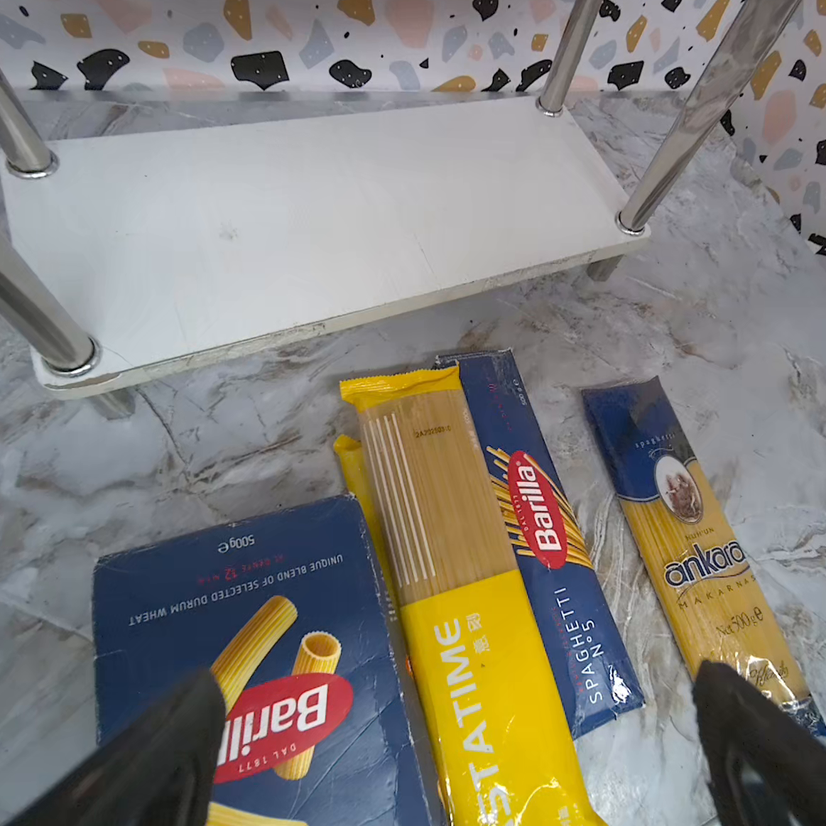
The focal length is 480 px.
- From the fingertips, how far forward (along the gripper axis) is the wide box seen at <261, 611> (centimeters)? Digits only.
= 12.2
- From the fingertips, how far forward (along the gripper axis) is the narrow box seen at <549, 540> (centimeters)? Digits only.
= 20.3
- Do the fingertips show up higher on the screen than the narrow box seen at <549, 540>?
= no
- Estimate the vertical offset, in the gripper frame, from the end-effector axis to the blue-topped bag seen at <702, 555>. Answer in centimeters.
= 16.9 down
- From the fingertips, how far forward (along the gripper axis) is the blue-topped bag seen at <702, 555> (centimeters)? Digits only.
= 22.7
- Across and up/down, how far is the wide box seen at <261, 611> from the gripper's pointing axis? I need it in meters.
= 0.106 left, 0.112 down
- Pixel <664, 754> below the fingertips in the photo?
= yes
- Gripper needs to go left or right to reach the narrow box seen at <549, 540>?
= right
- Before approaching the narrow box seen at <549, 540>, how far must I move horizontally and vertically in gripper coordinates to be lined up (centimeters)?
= 6.2 right, 13.6 down
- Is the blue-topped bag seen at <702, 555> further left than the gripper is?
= no
